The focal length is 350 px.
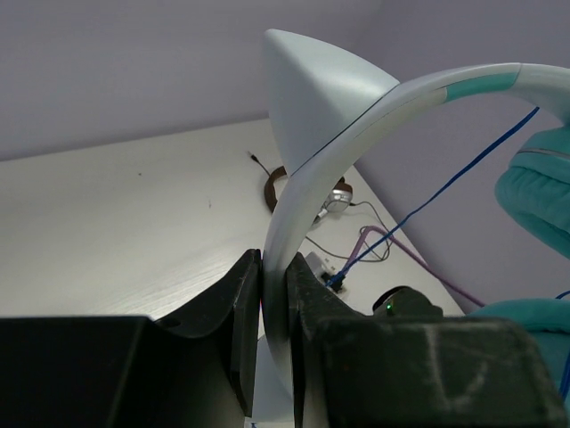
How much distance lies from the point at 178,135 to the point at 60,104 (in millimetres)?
247

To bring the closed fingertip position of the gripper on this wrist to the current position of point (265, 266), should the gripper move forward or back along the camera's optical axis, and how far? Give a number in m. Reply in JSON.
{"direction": "back", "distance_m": 0.021}

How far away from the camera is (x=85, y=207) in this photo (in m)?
0.59

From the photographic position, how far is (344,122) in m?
0.11

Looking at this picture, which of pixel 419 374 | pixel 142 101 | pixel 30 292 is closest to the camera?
pixel 419 374

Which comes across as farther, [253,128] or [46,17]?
[253,128]

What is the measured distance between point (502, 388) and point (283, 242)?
9.8 cm

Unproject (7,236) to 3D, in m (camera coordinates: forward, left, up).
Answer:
(0.520, 0.423, -0.027)

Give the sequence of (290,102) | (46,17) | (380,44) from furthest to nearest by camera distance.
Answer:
(380,44) → (46,17) → (290,102)

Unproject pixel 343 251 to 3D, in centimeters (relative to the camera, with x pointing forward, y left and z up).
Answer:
(79.5, -12.7, -7.5)

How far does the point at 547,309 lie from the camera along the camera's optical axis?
170 mm

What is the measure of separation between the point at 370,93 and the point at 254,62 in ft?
2.24

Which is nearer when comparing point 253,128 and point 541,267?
point 541,267

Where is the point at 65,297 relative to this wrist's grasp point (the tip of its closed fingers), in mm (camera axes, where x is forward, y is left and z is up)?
(362, 323, -100)

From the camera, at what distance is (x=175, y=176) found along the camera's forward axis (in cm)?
70.8

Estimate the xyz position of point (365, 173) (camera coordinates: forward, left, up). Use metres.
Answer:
(0.975, -0.218, 0.127)

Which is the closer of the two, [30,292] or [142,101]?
[30,292]

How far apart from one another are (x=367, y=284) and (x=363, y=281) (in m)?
0.01

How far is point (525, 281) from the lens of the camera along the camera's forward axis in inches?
29.68

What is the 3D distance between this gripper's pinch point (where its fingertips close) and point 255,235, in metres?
0.57

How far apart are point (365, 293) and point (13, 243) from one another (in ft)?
2.10

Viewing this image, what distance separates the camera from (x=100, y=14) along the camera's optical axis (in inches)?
18.71

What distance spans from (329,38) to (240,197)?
1.392 feet

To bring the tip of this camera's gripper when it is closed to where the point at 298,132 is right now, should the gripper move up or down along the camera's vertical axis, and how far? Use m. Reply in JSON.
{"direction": "up", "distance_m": 0.047}

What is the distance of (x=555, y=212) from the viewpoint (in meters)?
0.13

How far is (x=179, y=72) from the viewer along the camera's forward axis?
640 mm

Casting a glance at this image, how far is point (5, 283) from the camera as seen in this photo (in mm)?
489
